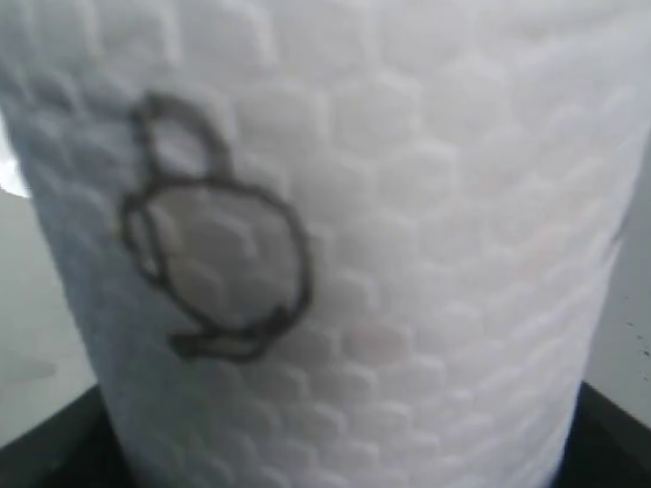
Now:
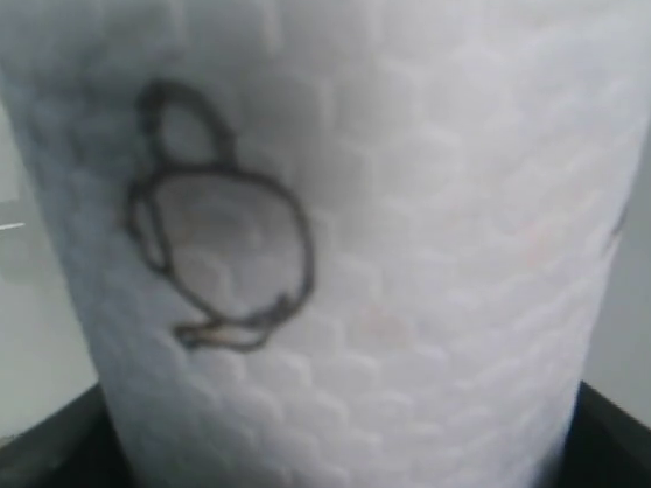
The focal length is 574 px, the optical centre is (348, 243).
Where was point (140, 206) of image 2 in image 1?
moved
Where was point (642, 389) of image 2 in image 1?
hidden
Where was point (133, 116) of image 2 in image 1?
moved
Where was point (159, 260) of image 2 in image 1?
moved
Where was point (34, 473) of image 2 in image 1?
on the gripper
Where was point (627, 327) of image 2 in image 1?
hidden
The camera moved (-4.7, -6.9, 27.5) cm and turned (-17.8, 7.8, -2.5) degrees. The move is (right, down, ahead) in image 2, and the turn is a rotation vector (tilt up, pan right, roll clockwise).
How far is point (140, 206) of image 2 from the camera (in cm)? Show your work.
In image 1: it moved, so can't triangulate
Depth ≈ 5.2 cm
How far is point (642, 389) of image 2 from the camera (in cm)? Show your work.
In image 1: hidden, so can't triangulate
Depth ≈ 46.8 cm
